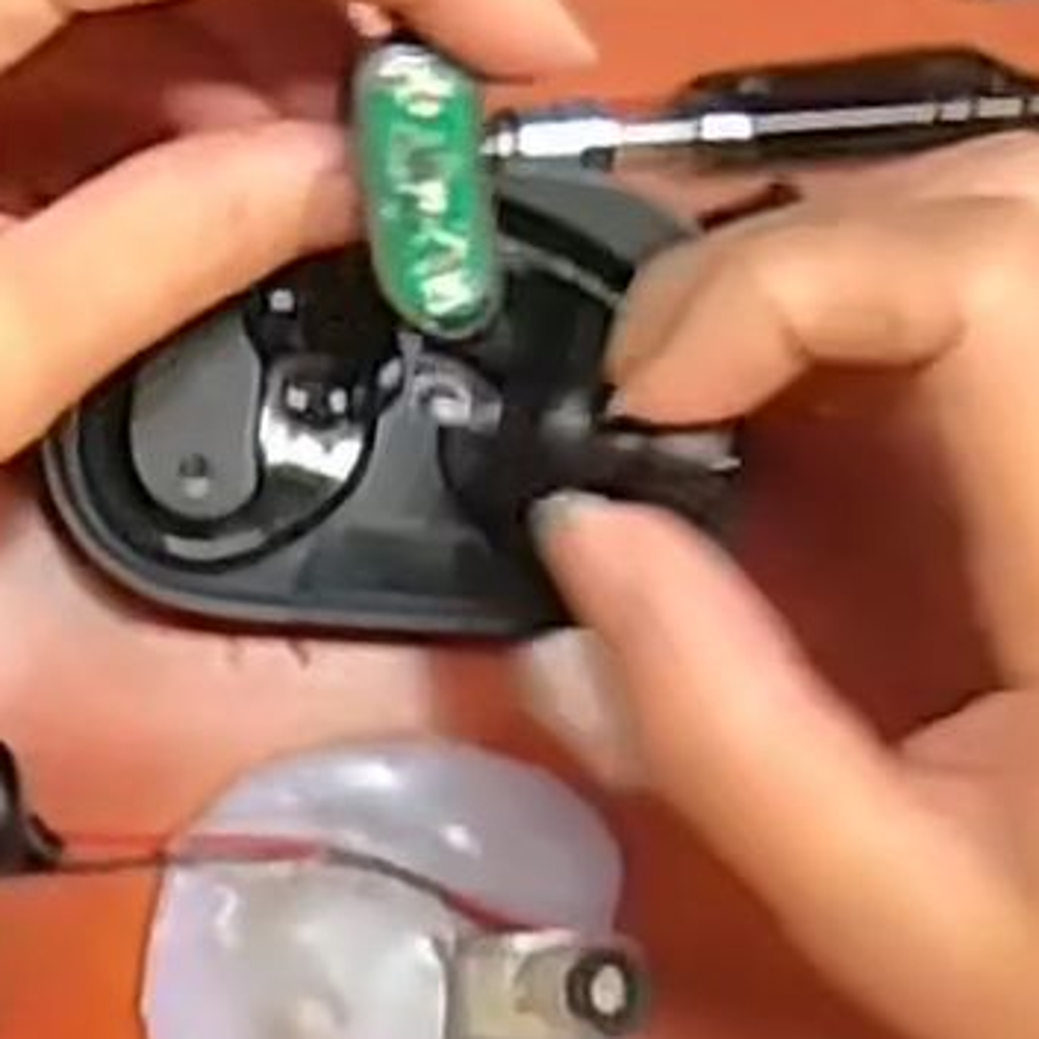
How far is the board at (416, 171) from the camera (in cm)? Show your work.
Endpoints: (406, 38), (442, 343)
Real span ≈ 3.3 cm
Span in pixels = sqrt((442 - 406)^2 + (343 - 38)^2) = 307 px
Focal length ≈ 2320 px
Distance = focal length * real span / span in pixels = 2320 * 3.3 / 307 = 24.9 cm
